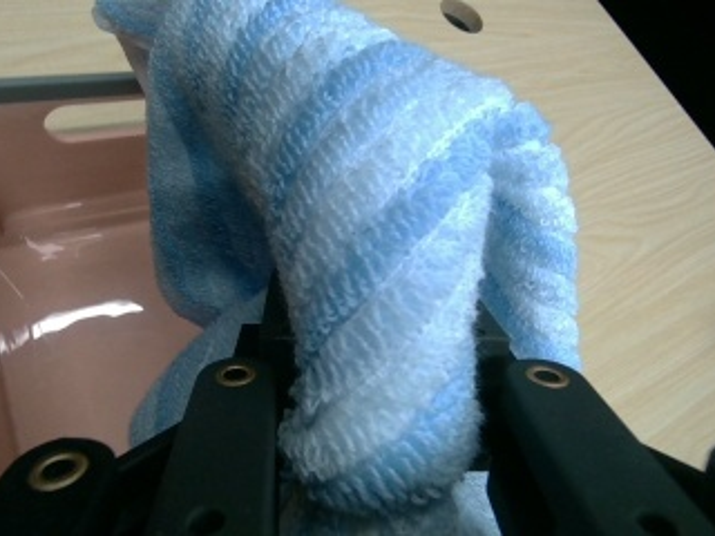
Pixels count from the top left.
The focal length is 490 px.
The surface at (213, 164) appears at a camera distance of 12 centimeters.
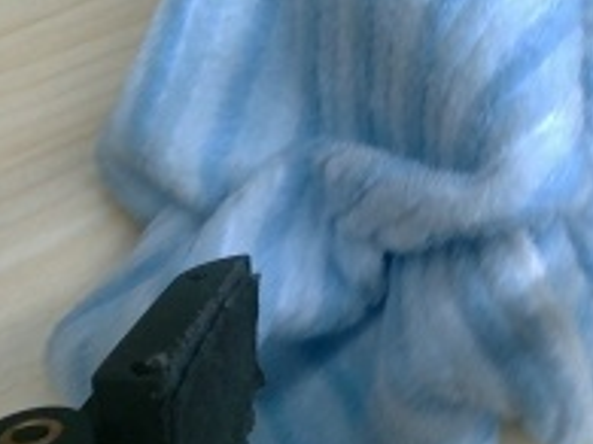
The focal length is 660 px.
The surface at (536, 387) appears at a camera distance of 12 centimeters.
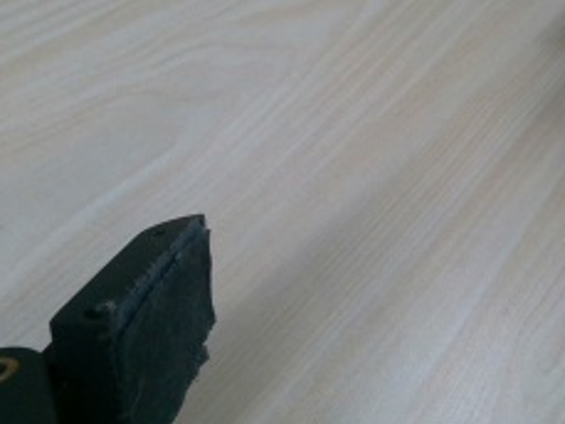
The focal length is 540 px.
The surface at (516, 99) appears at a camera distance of 26 centimeters.
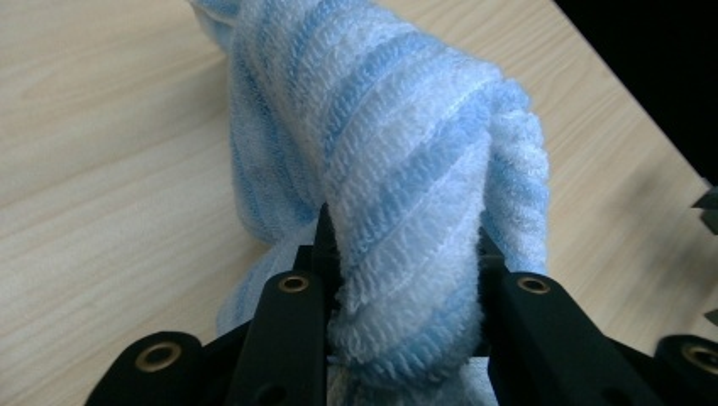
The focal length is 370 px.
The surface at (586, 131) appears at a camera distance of 31 centimeters.
